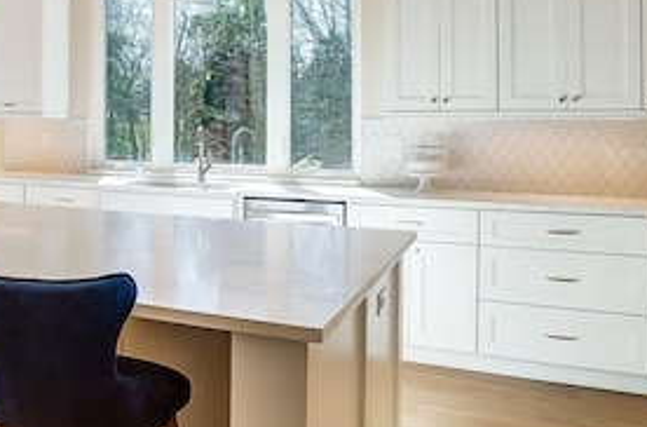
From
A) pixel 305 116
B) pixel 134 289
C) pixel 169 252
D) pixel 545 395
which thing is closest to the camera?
pixel 134 289

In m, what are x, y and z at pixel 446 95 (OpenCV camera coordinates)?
(0.64, -0.67, 3.82)

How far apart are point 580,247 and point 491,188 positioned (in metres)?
0.73

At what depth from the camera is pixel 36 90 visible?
441 cm

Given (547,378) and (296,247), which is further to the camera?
(547,378)

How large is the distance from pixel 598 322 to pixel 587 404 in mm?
377

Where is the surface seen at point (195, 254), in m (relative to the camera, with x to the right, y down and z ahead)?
(-0.39, 0.12, 1.97)

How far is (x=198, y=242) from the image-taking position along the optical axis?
215 centimetres

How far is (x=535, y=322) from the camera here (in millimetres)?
3636

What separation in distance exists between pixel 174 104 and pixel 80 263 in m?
2.97

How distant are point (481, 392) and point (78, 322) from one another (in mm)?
2582

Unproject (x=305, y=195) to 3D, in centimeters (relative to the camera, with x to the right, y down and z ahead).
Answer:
(-12, -11, 373)

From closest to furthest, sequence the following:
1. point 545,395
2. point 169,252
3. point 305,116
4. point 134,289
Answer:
point 134,289
point 169,252
point 545,395
point 305,116

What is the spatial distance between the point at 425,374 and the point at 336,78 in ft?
5.92

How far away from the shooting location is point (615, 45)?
3.59 metres

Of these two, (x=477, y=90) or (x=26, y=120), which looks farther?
(x=26, y=120)

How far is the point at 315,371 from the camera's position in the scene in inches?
60.7

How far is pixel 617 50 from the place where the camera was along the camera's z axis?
3.59m

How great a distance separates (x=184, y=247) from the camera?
207 centimetres

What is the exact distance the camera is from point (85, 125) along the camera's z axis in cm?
471

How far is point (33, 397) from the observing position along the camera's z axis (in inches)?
54.9

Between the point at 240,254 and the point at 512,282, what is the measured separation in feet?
6.52

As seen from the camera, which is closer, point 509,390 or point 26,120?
point 509,390
